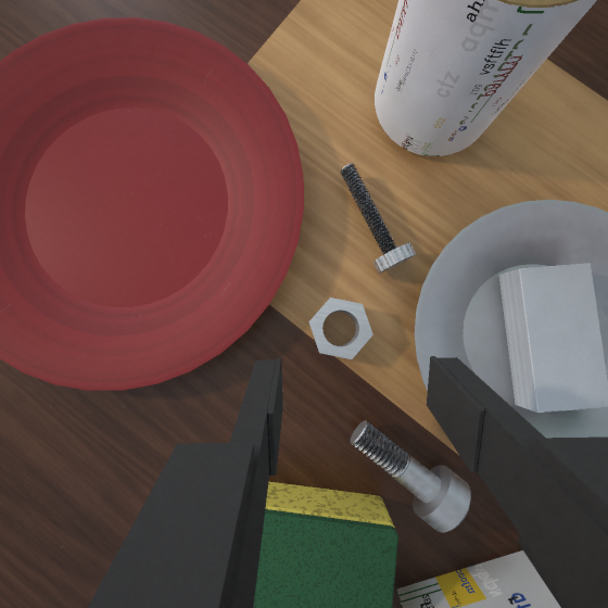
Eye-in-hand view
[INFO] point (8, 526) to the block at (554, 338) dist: 33.3 cm
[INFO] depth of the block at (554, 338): 18.7 cm
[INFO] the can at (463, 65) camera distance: 14.7 cm
